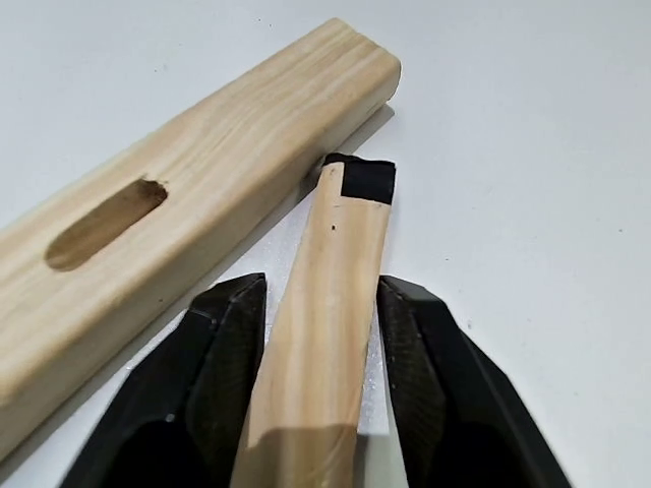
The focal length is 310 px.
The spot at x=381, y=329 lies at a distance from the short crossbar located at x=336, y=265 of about 2.4 centimetres.
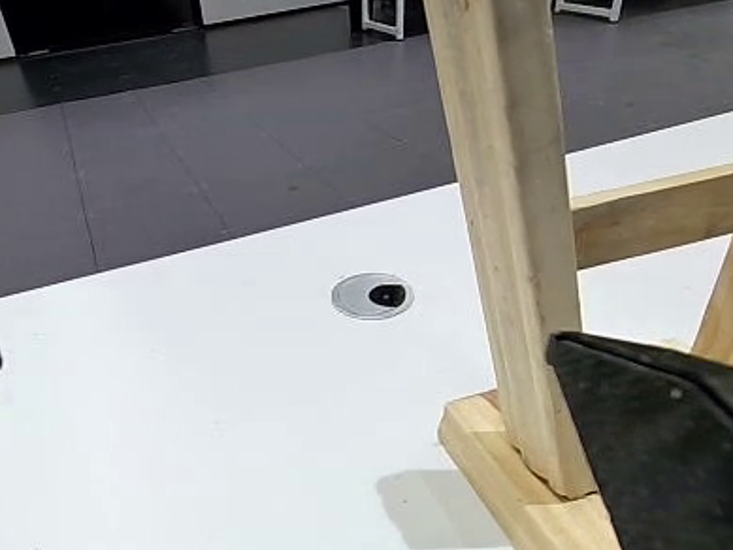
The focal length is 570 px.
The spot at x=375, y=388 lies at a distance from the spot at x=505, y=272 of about 16.3 centimetres.
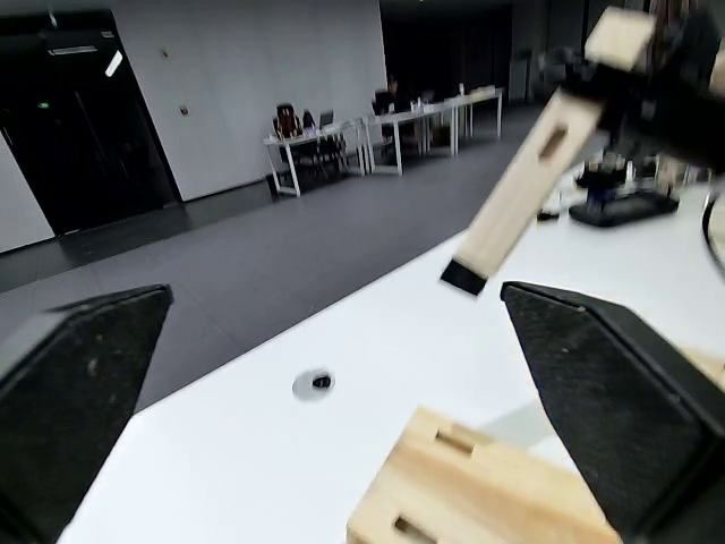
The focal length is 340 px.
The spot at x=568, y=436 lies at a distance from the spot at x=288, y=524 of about 33.2 centimetres.
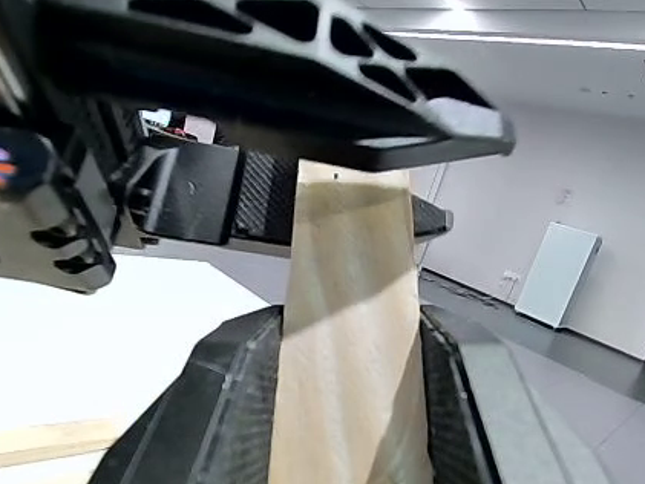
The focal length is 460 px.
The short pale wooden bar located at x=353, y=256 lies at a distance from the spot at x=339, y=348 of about 2.1 centimetres.
